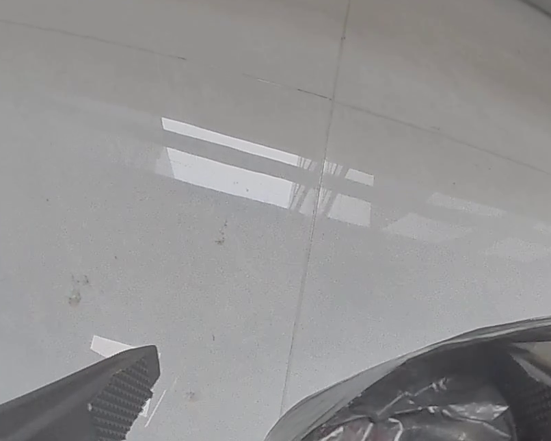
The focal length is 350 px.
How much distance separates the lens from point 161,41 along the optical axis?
373 mm

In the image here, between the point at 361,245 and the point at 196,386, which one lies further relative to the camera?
the point at 361,245

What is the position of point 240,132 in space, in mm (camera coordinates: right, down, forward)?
(-37, -89, 353)

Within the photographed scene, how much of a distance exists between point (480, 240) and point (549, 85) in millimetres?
375

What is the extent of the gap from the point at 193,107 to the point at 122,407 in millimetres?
320

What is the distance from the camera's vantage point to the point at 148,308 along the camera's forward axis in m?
0.289

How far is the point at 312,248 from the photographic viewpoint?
1.076ft

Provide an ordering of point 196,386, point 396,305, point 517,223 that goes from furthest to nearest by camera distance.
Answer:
point 517,223, point 396,305, point 196,386

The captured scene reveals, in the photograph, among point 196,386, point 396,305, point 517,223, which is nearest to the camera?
point 196,386

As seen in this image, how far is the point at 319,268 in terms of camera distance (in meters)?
0.323

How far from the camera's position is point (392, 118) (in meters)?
0.390

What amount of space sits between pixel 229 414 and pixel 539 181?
466 mm

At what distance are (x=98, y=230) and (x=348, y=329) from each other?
0.239 meters

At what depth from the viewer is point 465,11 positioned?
19.48 inches

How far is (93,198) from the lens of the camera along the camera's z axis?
0.309 meters

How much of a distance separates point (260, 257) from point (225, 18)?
0.299 m

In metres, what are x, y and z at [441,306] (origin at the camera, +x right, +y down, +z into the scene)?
(0.164, 0.089, 0.328)

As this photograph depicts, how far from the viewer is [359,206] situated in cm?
34.9

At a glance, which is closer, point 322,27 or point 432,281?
point 432,281

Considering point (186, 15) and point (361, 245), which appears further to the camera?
point (186, 15)

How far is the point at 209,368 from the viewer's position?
281mm

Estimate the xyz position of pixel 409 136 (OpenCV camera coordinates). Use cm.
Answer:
(15.7, -9.7, 38.6)

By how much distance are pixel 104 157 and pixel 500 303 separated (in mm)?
437
